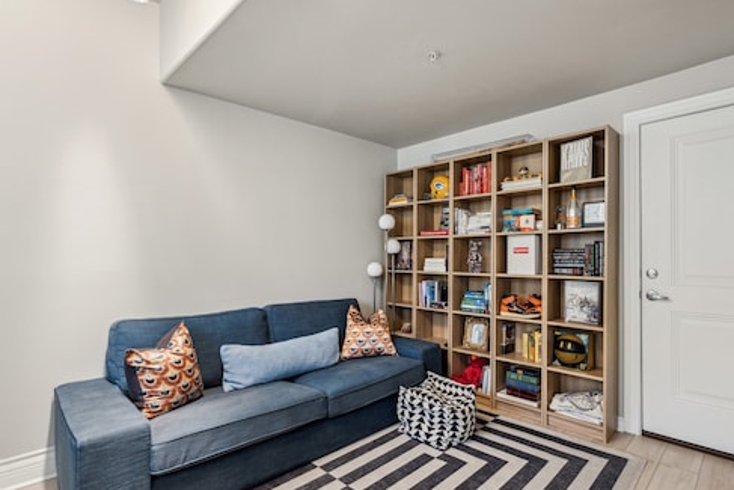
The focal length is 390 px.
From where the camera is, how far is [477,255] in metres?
3.22

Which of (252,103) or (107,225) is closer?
(107,225)

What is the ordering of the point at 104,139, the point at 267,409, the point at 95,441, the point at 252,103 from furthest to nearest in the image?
the point at 252,103, the point at 104,139, the point at 267,409, the point at 95,441

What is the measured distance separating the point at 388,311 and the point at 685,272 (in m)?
2.41

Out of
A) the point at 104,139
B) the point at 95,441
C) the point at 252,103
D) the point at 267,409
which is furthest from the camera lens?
the point at 252,103

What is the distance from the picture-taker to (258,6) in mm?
1786

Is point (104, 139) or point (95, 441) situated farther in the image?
point (104, 139)

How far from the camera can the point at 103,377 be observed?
235 centimetres

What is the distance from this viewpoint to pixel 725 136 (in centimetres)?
210

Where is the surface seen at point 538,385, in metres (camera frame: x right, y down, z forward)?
(1.21, 0.98, 2.66)

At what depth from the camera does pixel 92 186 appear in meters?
2.35

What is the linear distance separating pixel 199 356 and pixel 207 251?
715mm

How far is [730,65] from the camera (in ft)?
6.90

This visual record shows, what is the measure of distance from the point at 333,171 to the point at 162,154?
4.47 ft

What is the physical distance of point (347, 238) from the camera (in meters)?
3.61

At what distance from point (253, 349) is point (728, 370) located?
9.08 feet

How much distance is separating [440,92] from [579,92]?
963 millimetres

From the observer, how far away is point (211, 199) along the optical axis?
2.81m

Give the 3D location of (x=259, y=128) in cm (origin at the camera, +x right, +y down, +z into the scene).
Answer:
(-79, -88, 306)

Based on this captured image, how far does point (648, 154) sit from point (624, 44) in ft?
2.51

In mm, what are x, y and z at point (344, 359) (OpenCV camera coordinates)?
(-150, 827, 2864)

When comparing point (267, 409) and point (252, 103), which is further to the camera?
point (252, 103)

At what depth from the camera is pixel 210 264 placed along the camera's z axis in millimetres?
2798
